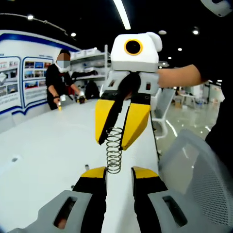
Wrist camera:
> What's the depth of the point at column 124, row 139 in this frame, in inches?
3.4 inches from the camera.
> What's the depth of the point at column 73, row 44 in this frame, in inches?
104.5 inches from the camera.
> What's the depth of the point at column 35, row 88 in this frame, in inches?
68.6 inches from the camera.
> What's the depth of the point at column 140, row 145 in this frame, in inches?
18.1 inches from the camera.
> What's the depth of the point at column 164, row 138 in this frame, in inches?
40.8 inches from the camera.
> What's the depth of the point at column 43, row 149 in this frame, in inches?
15.4 inches from the camera.
